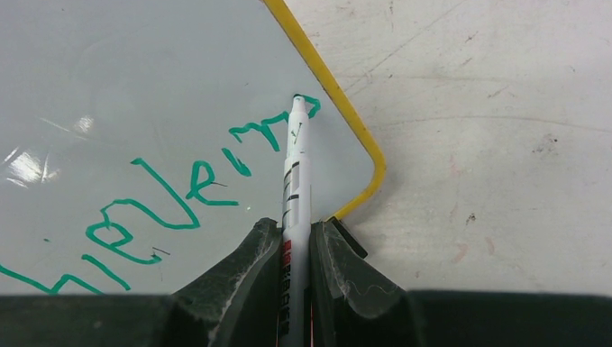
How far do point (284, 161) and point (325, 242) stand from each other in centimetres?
4.7

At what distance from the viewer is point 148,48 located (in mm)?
112

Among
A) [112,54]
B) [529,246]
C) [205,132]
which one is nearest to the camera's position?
[112,54]

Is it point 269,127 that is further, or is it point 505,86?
point 505,86

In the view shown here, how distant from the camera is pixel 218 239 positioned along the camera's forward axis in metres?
0.166

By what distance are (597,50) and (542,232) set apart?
0.104 meters

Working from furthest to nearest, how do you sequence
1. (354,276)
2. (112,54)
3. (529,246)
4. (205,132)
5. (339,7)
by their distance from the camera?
(339,7) > (529,246) > (205,132) > (112,54) > (354,276)

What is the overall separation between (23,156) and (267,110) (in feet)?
0.264

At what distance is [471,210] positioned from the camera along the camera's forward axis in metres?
0.209

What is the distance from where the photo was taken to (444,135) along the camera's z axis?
0.734ft

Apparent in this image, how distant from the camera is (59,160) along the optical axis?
128 mm

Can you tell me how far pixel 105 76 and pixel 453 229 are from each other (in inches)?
6.98

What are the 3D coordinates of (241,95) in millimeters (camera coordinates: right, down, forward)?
(-21, -25, 129)

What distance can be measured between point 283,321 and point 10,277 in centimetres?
12.1

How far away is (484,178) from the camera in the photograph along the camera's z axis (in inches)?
8.32

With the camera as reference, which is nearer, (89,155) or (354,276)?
(354,276)

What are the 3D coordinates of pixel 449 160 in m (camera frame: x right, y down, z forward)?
(0.080, -0.007, 0.219)

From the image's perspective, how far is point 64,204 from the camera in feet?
0.457

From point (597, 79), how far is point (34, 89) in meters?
0.252

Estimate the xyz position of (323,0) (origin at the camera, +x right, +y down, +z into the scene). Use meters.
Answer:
(0.012, -0.119, 0.272)

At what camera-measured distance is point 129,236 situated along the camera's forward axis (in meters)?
0.154

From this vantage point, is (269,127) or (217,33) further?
(269,127)

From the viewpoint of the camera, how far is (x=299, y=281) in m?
0.110
